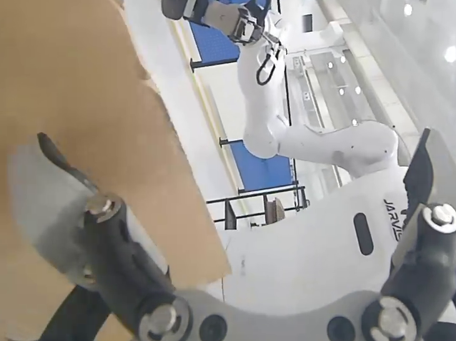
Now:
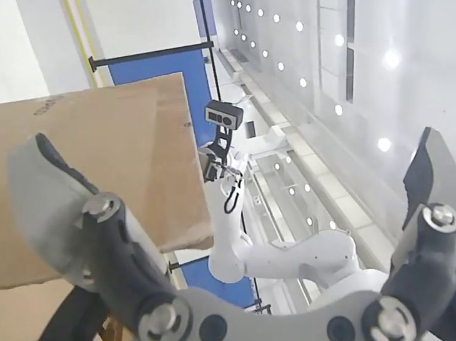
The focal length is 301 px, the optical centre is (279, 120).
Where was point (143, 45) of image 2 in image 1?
out of view
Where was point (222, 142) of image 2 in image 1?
[260, 1]
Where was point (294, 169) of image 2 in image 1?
[347, 70]
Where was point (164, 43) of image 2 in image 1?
out of view
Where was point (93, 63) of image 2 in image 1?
out of view
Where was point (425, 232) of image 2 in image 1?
on the gripper
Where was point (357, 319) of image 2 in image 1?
on the gripper
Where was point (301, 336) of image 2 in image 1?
on the gripper
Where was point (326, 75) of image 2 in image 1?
out of view
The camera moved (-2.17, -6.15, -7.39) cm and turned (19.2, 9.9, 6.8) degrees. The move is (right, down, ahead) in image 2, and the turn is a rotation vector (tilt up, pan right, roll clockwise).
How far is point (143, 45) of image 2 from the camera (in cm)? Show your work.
Match in image 1: out of view, so can't triangulate
Estimated depth: about 279.0 cm
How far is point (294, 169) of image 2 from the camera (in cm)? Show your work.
Match in image 1: (347, 70)
Lens distortion: small
Corrected for the turn = (347, 70) rotated by (-19.2, -9.9, -6.8) degrees = (293, 167)
Parallax in y = 167 - 169 = -2 px, too small to triangulate
Estimated depth: about 719.3 cm
